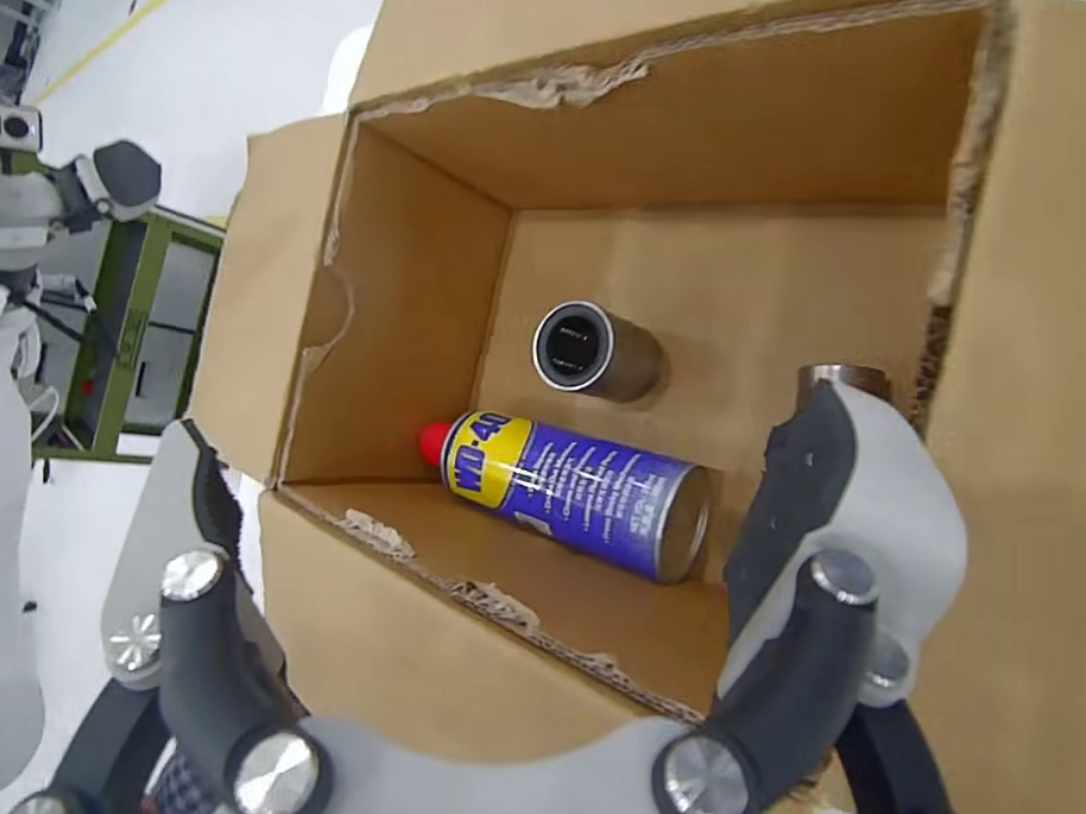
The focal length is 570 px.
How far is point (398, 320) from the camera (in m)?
0.377
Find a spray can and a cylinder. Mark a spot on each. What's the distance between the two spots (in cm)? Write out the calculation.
Spray can: at (573, 493), depth: about 30.9 cm
Cylinder: at (597, 353), depth: about 31.4 cm
Gap across the image: about 7.8 cm
Depth gap = 31.4 - 30.9 = 0.5 cm
Straight-line distance = sqrt(gap across the image^2 + depth gap^2) = sqrt(7.8^2 + 0.5^2) = 7.8 cm
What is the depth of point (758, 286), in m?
0.322
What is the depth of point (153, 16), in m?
3.049
